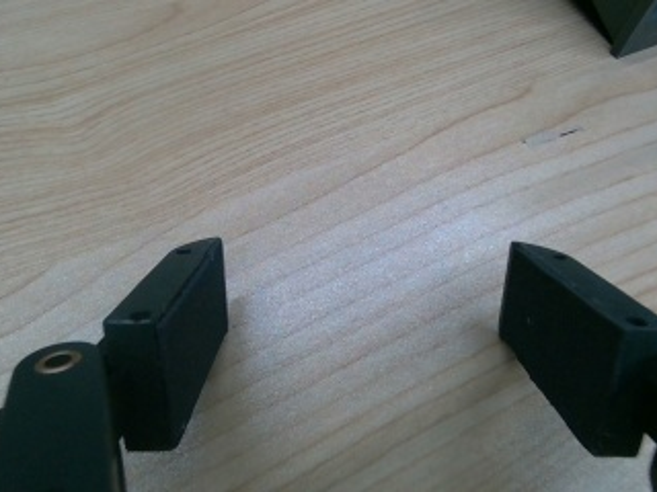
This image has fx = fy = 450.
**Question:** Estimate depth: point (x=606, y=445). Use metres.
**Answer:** Approx. 0.068 meters

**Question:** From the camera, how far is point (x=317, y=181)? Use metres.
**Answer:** Approx. 0.130 meters

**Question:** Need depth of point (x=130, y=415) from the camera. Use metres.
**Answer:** Approx. 0.066 meters

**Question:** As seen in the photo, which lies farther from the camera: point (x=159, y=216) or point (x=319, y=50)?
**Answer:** Point (x=319, y=50)

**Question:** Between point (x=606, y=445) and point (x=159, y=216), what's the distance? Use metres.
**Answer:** Approx. 0.112 meters

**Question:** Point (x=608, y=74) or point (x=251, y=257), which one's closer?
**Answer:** Point (x=251, y=257)

